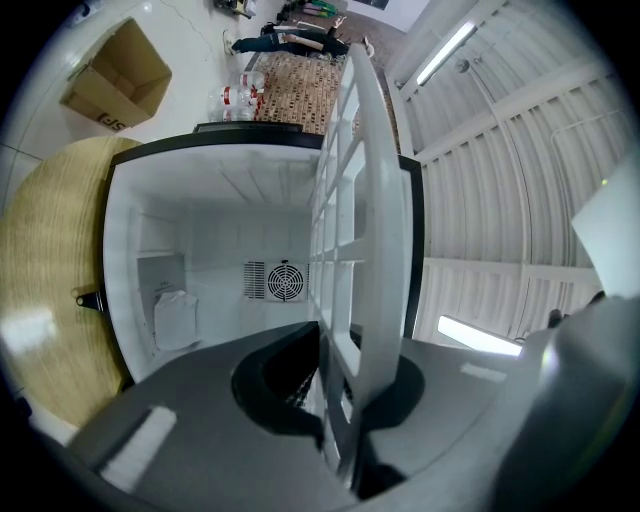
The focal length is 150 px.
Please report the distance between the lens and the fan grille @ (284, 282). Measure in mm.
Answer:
Roughly 323 mm
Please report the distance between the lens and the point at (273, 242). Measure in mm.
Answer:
Roughly 309 mm
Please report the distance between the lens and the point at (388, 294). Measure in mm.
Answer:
Roughly 40 mm
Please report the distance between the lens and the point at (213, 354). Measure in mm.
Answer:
Roughly 48 mm
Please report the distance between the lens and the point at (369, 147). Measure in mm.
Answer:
Roughly 45 mm
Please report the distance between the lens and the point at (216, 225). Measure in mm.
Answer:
Roughly 269 mm
